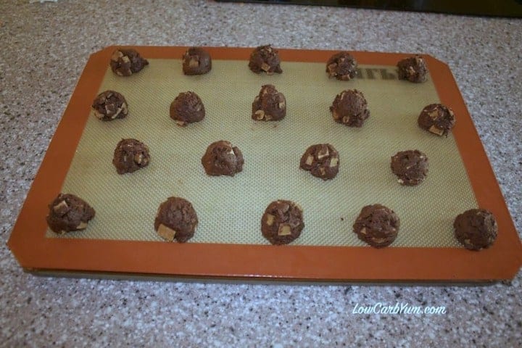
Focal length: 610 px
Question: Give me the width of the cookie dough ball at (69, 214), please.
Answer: about 41 millimetres

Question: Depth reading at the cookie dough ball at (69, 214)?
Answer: about 519 millimetres

